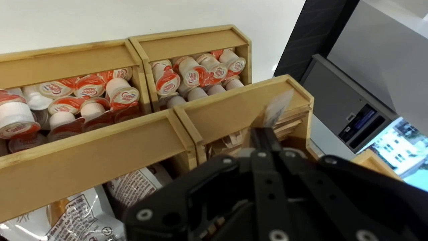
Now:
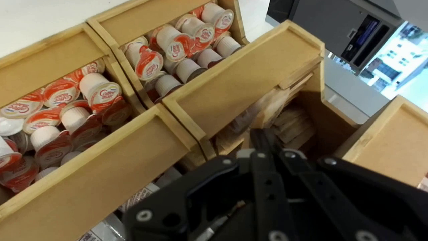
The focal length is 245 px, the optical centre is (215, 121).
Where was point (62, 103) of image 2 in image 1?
[87, 95]
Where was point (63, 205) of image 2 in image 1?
[71, 165]
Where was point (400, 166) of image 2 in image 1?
hidden
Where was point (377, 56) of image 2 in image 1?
[373, 145]
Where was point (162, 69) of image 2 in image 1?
[177, 90]
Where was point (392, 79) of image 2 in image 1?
hidden
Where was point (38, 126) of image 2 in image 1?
[60, 109]
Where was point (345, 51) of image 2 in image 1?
[343, 131]
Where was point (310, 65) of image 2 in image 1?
[299, 111]
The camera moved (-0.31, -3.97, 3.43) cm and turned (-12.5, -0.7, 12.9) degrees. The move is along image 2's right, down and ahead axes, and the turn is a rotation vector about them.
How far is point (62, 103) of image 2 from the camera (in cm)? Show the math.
In image 1: (87, 95)
Lens distortion: small
Without the rotation = (87, 95) rotated by (12.5, 0.7, -12.9) degrees = (78, 70)
Shift in y = 70 - 103 = -33 px
Pixels from centre = 70 - 121 = -51 px
Depth = (focal length * move down - pixels from centre * move ahead) / shift = (245 * (-3.97) - (-51) * 3.43) / (-33) = (-972.65 - (-174.93)) / (-33) = -797.72 / (-33) = 24.2 cm
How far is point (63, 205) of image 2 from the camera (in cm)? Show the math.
In image 1: (71, 165)
Lens distortion: small
Without the rotation = (71, 165) rotated by (12.5, 0.7, -12.9) degrees = (86, 141)
Shift in y = 141 - 205 = -64 px
Pixels from centre = 141 - 121 = 20 px
Depth = (focal length * move down - pixels from centre * move ahead) / shift = (245 * (-3.97) - 20 * 3.43) / (-64) = (-972.65 - 68.6) / (-64) = -1041.25 / (-64) = 16.3 cm
